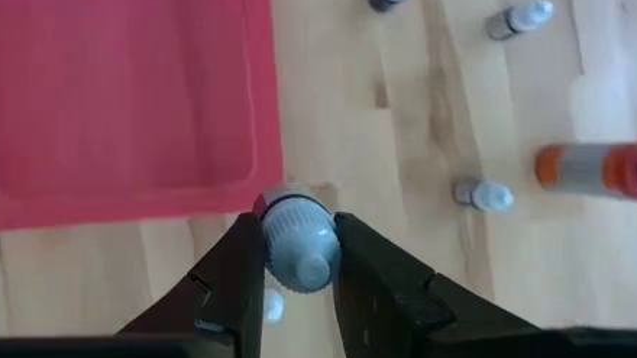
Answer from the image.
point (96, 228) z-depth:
28.9 centimeters
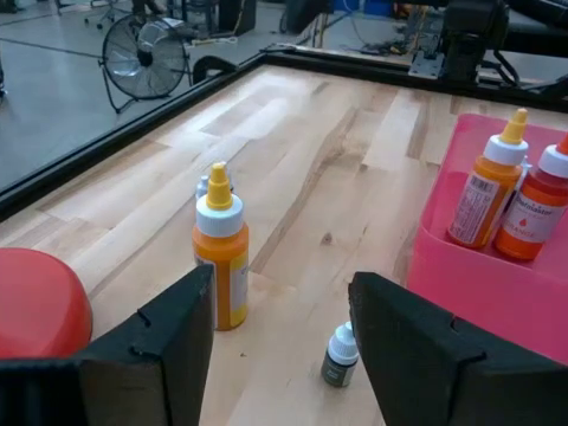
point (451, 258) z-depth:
27.3 centimeters
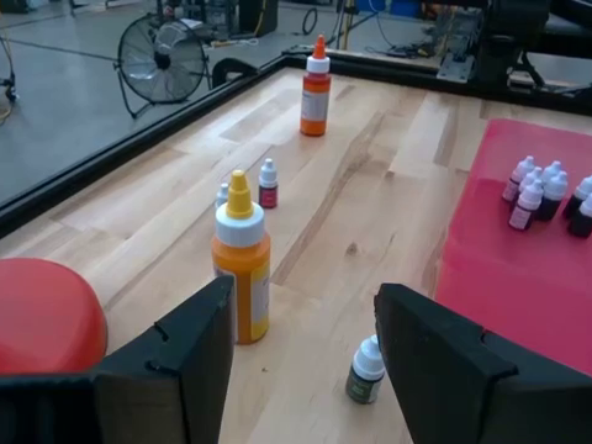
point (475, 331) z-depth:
7.5 centimeters
